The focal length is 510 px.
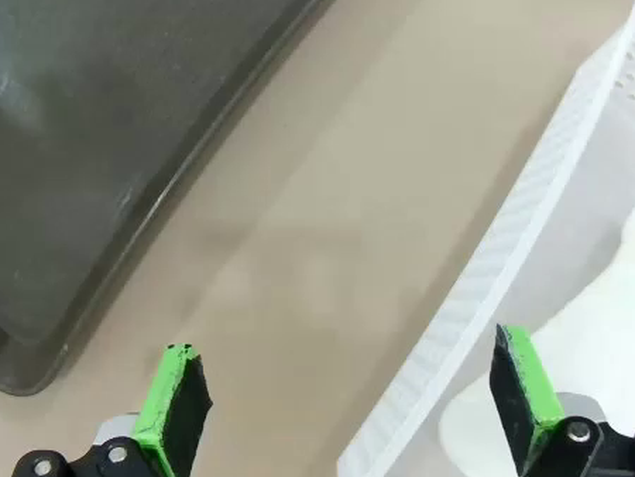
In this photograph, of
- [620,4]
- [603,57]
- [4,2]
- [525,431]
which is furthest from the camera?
[620,4]

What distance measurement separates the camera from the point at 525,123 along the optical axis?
265mm

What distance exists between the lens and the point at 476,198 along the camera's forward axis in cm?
25.9

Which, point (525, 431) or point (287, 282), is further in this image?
point (287, 282)

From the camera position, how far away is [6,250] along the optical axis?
23.4 cm

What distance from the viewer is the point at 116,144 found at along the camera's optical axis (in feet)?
0.79

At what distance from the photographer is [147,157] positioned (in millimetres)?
243

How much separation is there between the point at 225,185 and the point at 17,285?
122mm

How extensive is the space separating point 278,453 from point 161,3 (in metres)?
0.24

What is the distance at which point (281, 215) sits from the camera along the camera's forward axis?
0.25 metres

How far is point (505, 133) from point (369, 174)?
8.1 centimetres

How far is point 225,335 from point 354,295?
66 mm

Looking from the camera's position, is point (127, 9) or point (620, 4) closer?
point (127, 9)

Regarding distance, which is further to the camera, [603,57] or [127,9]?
[127,9]

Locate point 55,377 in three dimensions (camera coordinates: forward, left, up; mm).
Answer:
(234, 135, -72)

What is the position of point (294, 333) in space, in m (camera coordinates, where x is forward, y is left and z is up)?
(0.247, 0.011, -0.046)

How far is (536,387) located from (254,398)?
16.3cm

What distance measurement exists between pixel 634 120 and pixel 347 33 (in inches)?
7.25

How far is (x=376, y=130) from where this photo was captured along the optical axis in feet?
0.84

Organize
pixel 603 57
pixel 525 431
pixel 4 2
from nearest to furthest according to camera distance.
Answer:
1. pixel 525 431
2. pixel 603 57
3. pixel 4 2

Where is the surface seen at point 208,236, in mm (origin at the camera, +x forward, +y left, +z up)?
(246, 53, 1)

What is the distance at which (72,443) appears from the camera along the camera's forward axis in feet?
0.76

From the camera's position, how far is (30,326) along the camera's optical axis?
0.23 meters
